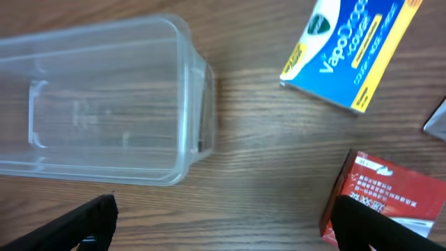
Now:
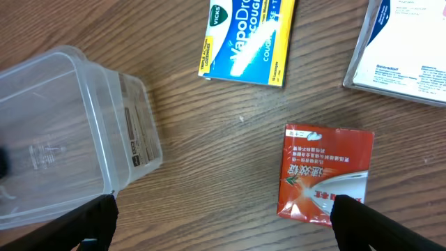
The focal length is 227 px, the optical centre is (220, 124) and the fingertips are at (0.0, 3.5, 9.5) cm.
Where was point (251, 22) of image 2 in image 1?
[353, 42]
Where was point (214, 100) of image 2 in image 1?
[281, 106]
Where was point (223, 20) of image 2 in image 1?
[323, 32]
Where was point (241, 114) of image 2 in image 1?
[305, 128]
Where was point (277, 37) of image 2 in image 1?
[375, 64]
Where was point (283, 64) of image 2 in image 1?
[372, 91]
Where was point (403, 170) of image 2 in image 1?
out of view
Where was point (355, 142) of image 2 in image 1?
[428, 189]
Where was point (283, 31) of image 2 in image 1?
[384, 60]
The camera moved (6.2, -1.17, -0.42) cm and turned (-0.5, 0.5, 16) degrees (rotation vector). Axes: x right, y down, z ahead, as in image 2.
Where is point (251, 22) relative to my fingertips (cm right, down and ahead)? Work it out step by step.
Same point in image 1: (353, 42)
Lens distortion: small
With the camera's turn undone = (353, 42) rotated by (0.5, -0.5, -16) degrees = (323, 7)
Shift in x = 323 - 251 = 72 px
Pixels from centre = 323 - 220 = 103 px
Depth = (focal length * move right - pixels from centre * move ahead) / shift = (227 * 6.2 - 103 * (-0.42)) / 72 = (1407.4 - (-43.26)) / 72 = 1450.66 / 72 = 20.1 cm
Right of the camera = (x - centre x) * depth / focal length = (251 - 220) * 20.1 / 227 = 2.7 cm
Down from the camera = (y - centre y) * depth / focal length = (22 - 124) * 20.1 / 227 = -9.0 cm
Offset = (right, down, depth) - fingertips = (2.7, -9.0, 20.1) - (0.0, 3.5, 9.5) = (2.7, -12.5, 10.6) cm
Between the fingers? no
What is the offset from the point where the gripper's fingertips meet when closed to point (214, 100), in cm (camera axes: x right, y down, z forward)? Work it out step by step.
Same point in image 1: (281, 106)
Lens distortion: small
With the camera's turn undone = (281, 106) rotated by (0.5, -0.5, -16) degrees = (271, 88)
Shift in x = 271 - 214 = 57 px
Pixels from centre = 271 - 220 = 51 px
Depth = (focal length * move right - pixels from centre * move ahead) / shift = (227 * 6.2 - 51 * (-0.42)) / 57 = (1407.4 - (-21.42)) / 57 = 1428.82 / 57 = 25.1 cm
Right of the camera = (x - centre x) * depth / focal length = (214 - 220) * 25.1 / 227 = -0.7 cm
Down from the camera = (y - centre y) * depth / focal length = (100 - 124) * 25.1 / 227 = -2.7 cm
Offset = (right, down, depth) - fingertips = (-0.7, -2.7, 25.1) - (0.0, 3.5, 9.5) = (-0.7, -6.2, 15.6) cm
Between the fingers? no
